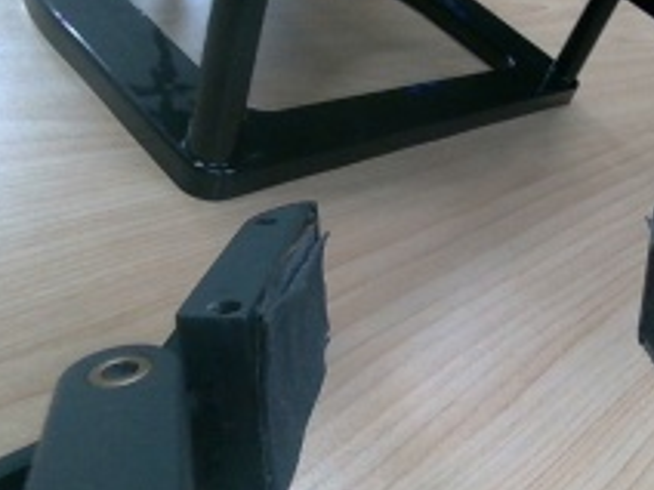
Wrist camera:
which one is more distant the point at (510, 469) or the point at (424, 251)
Options: the point at (510, 469) | the point at (424, 251)
=> the point at (424, 251)
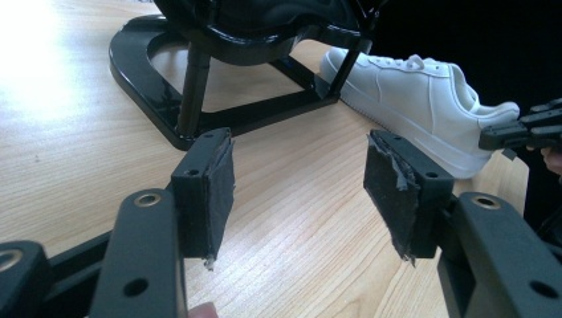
which one is more distant the point at (416, 249) or the point at (374, 297)
Options: the point at (374, 297) | the point at (416, 249)
=> the point at (374, 297)
